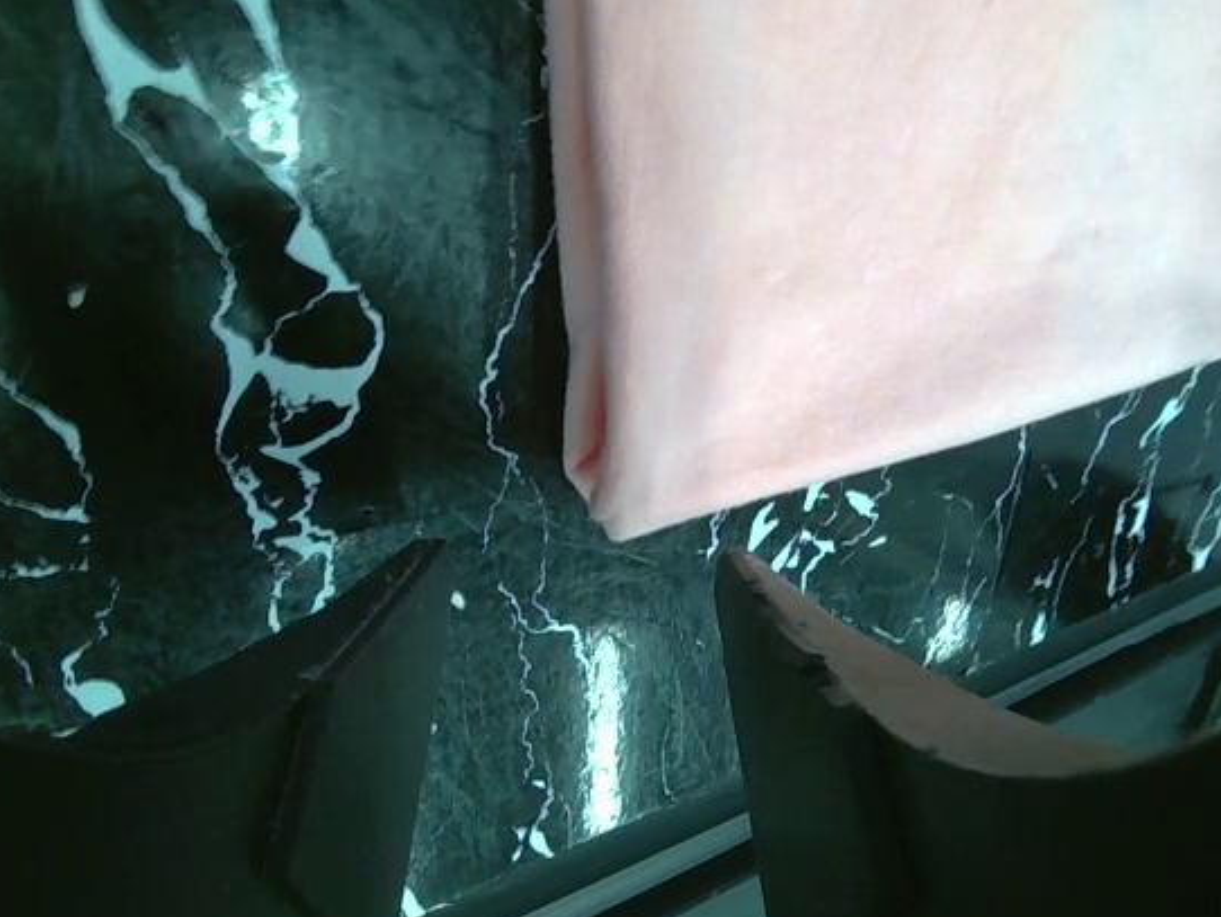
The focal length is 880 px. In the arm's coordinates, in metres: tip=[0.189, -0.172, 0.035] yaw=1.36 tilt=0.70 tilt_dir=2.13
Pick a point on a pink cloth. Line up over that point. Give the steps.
Pink cloth: pixel (918, 176)
Going straight down, the gripper lands at: (509, 505)
Gap right in the picture ≈ 0.081 m
Gap up in the picture ≈ 0.060 m
Picture right, in the arm's axes = (cos(yaw), sin(yaw)) = (cos(1.36), sin(1.36)) = (0.209, 0.978)
Picture up, in the arm's axes = (-sin(yaw), cos(yaw)) = (-0.978, 0.209)
Move = gap right × picture right + gap up × picture up = 0.081 × (0.209, 0.978) + 0.060 × (-0.978, 0.209) = (-0.042, 0.092) m
Target = tip + move = (0.189, -0.172) + (-0.042, 0.092) = (0.147, -0.080) m
Length of the move = √((-0.042)² + 0.092²) = 0.101 m
Lined up to begin with (within 0.02 m)? 0.101 ≥ 0.02, so no
